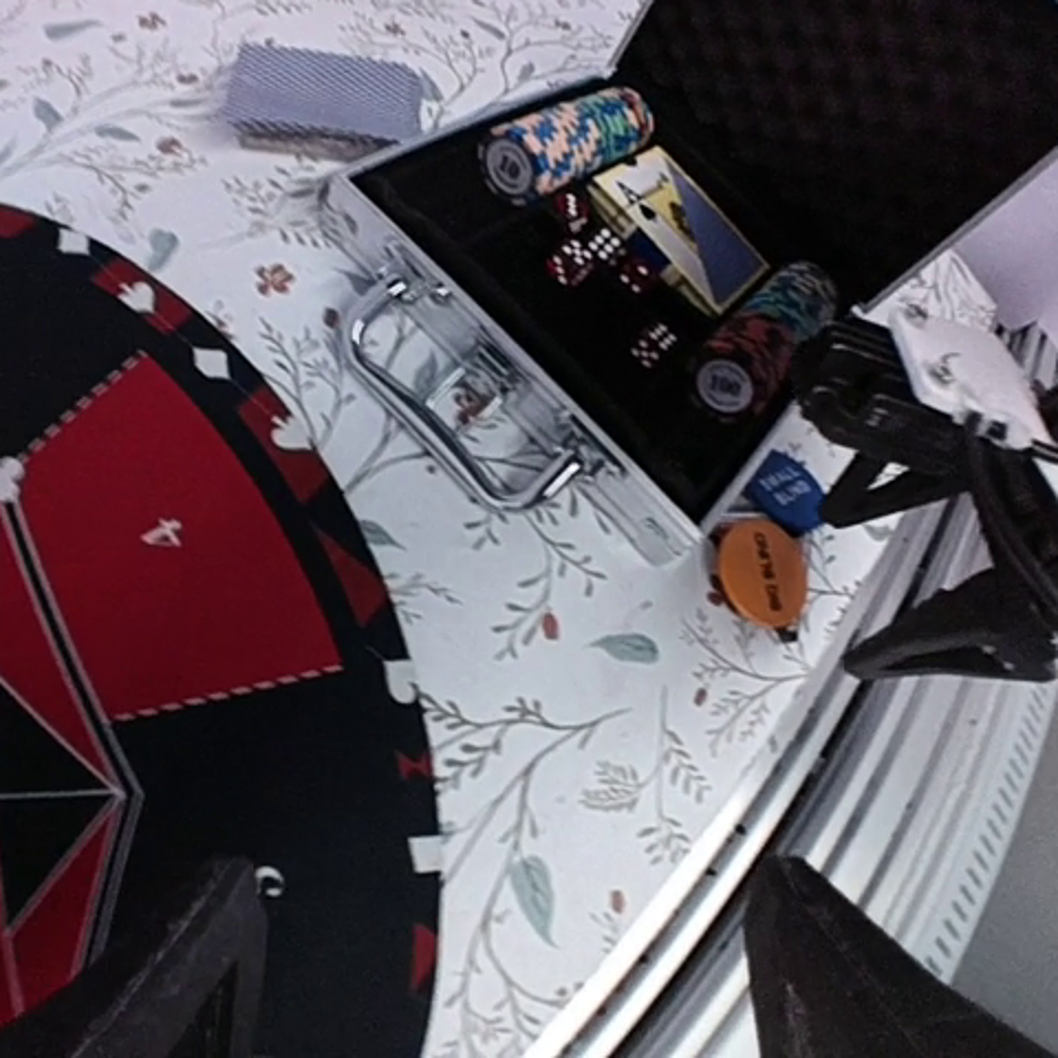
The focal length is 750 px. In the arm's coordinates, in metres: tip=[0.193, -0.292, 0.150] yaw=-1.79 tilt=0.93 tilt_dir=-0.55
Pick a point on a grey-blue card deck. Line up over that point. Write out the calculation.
Grey-blue card deck: at (327, 93)
Where the gripper would land: (327, 858)
Offset right in the picture ≈ -0.038 m
Offset up in the picture ≈ 0.306 m
Picture right, in the arm's axes = (cos(yaw), sin(yaw)) = (cos(-1.79), sin(-1.79)) = (-0.217, -0.976)
Picture up, in the arm's axes = (-sin(yaw), cos(yaw)) = (0.976, -0.217)
Move = offset right * picture right + offset up * picture up = -0.038 * (-0.217, -0.976) + 0.306 * (0.976, -0.217) = (0.307, -0.029) m
Target = tip + move = (0.193, -0.292) + (0.307, -0.029) = (0.500, -0.321) m
Length of the move = sqrt(0.307^2 + (-0.029)^2) = 0.308 m
Lined up to begin with (within 0.02 m)? 0.308 >= 0.02, so no
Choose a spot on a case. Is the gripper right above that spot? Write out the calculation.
Case: at (468, 331)
Where the gripper would land: (327, 858)
Offset right in the picture ≈ 0.036 m
Offset up in the picture ≈ 0.189 m
Picture right, in the arm's axes = (cos(yaw), sin(yaw)) = (cos(-1.79), sin(-1.79)) = (-0.217, -0.976)
Picture up, in the arm's axes = (-sin(yaw), cos(yaw)) = (0.976, -0.217)
Move = offset right * picture right + offset up * picture up = 0.036 * (-0.217, -0.976) + 0.189 * (0.976, -0.217) = (0.177, -0.076) m
Target = tip + move = (0.193, -0.292) + (0.177, -0.076) = (0.370, -0.368) m
Length of the move = sqrt(0.177^2 + (-0.076)^2) = 0.193 m
Lined up (within 0.02 m)? 0.193 >= 0.02, so no
